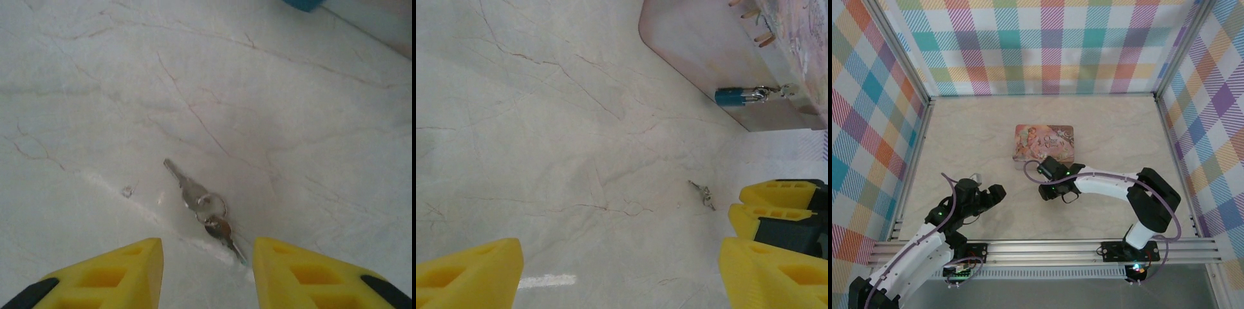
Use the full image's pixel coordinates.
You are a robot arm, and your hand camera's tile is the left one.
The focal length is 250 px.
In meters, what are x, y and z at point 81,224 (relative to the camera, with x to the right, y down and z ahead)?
(-0.066, 0.037, 0.136)

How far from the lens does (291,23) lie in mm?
111

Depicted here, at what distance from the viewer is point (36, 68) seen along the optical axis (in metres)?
0.132

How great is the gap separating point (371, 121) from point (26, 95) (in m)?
0.171

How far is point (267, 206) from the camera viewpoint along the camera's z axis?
12.0cm

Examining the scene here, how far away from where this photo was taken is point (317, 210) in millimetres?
117

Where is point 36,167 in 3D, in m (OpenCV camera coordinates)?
(-0.091, 0.007, 0.137)

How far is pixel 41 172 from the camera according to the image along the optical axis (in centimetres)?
13.7

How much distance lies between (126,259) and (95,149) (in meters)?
0.075

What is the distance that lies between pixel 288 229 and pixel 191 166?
2.17 inches

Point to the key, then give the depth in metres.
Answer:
(199, 202), 0.125 metres

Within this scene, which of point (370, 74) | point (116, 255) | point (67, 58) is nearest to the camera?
point (116, 255)

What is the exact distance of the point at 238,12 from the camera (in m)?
0.114

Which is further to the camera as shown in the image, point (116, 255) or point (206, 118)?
point (206, 118)

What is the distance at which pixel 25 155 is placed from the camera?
137mm

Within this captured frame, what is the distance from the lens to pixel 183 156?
12.4 centimetres

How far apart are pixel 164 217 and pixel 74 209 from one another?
0.164 feet
